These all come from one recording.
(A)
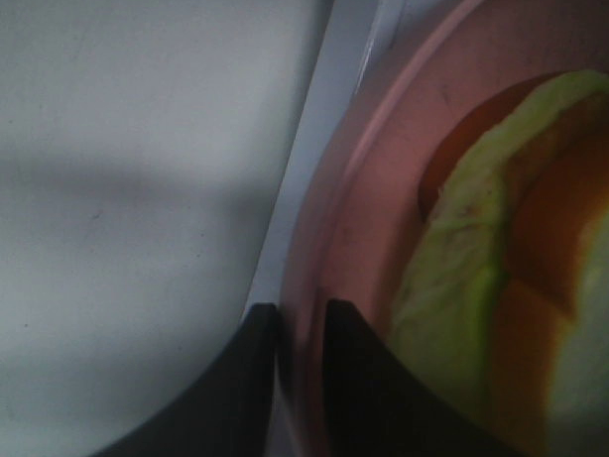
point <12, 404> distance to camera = 17.7 centimeters
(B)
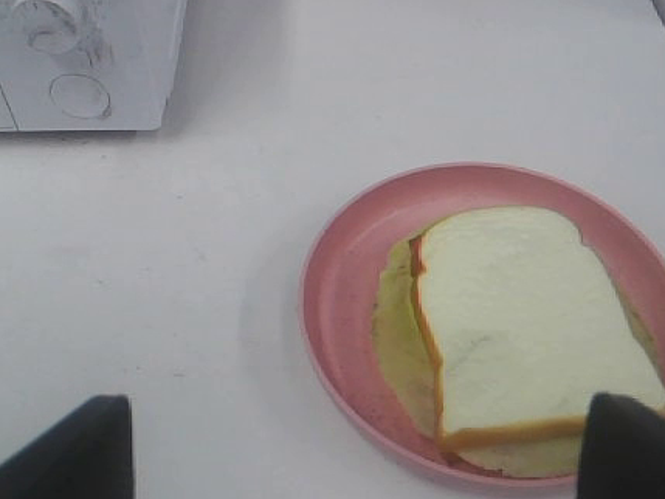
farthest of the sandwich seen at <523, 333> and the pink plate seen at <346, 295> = the pink plate
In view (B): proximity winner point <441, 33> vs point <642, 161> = point <642, 161>
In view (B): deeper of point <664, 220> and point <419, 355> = point <664, 220>
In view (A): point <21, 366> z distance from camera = 17.5 centimeters
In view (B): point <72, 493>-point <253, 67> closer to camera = point <72, 493>
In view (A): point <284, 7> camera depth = 18.1 centimeters
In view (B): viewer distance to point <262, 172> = 51.1 centimeters
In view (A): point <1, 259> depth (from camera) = 16.3 centimeters
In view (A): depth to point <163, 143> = 17.6 centimeters
